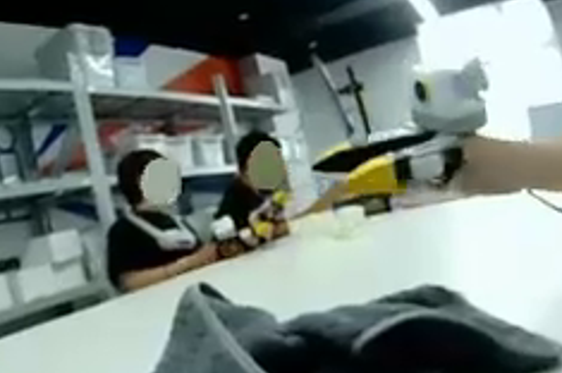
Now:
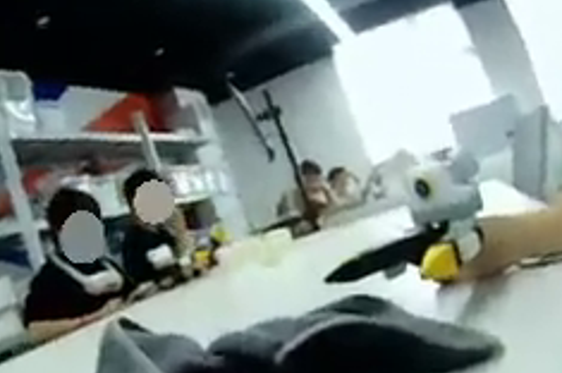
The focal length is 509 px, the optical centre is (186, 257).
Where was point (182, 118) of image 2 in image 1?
[262, 85]
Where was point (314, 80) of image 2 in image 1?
[396, 58]
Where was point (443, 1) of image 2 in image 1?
out of view
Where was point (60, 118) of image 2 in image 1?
[140, 75]
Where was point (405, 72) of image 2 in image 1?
[487, 60]
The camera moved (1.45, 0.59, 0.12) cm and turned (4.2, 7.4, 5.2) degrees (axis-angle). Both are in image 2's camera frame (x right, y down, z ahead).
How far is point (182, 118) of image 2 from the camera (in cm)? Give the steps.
In image 1: (262, 85)
Lens distortion: too large to triangulate
Depth by eye: about 523.5 cm
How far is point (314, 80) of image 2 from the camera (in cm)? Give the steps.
In image 1: (396, 58)
Lens distortion: too large to triangulate
Depth by eye: about 590.5 cm
